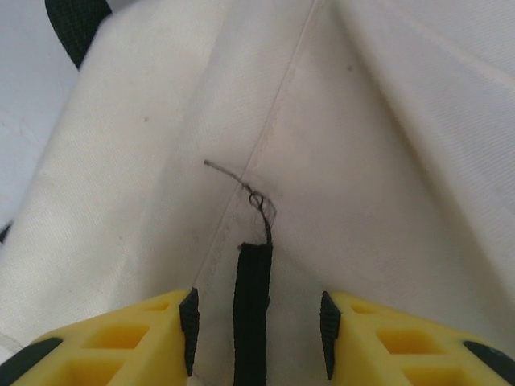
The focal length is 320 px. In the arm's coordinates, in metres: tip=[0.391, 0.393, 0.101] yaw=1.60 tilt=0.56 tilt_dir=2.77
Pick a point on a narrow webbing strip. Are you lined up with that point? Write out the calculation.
Narrow webbing strip: at (253, 289)
Where the gripper would land: (250, 293)
Offset right in the image ≈ 0.001 m
Offset up in the image ≈ 0.001 m
Image right, in the arm's axes = (cos(yaw), sin(yaw)) = (cos(1.60), sin(1.60)) = (-0.029, 1.000)
Image up, in the arm's axes = (-sin(yaw), cos(yaw)) = (-1.000, -0.029)
Move = offset right * image right + offset up * image up = 0.001 * (-0.029, 1.000) + 0.001 * (-1.000, -0.029) = (-0.001, 0.001) m
Goal = tip + move = (0.391, 0.393) + (-0.001, 0.001) = (0.390, 0.394) m
Length of the move = sqrt((-0.001)^2 + 0.001^2) = 0.001 m
Lined up (within 0.02 m)? 0.001 < 0.02, so yes
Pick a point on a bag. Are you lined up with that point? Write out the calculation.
Bag: at (386, 161)
Where the gripper would land: (250, 293)
Offset right in the image ≈ 0.046 m
Offset up in the image ≈ 0.046 m
Image right, in the arm's axes = (cos(yaw), sin(yaw)) = (cos(1.60), sin(1.60)) = (-0.029, 1.000)
Image up, in the arm's axes = (-sin(yaw), cos(yaw)) = (-1.000, -0.029)
Move = offset right * image right + offset up * image up = 0.046 * (-0.029, 1.000) + 0.046 * (-1.000, -0.029) = (-0.047, 0.045) m
Goal = tip + move = (0.391, 0.393) + (-0.047, 0.045) = (0.344, 0.438) m
Length of the move = sqrt((-0.047)^2 + 0.045^2) = 0.065 m
Lined up (within 0.02 m)? 0.065 >= 0.02, so no
